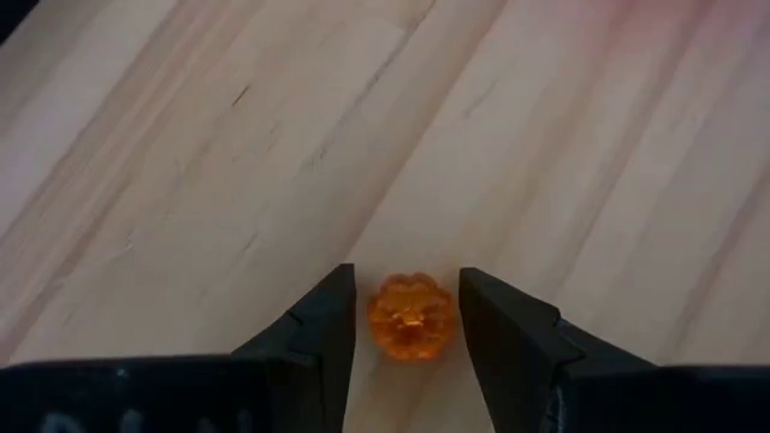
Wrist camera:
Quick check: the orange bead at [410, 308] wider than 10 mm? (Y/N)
Y
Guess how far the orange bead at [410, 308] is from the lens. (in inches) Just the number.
3.6
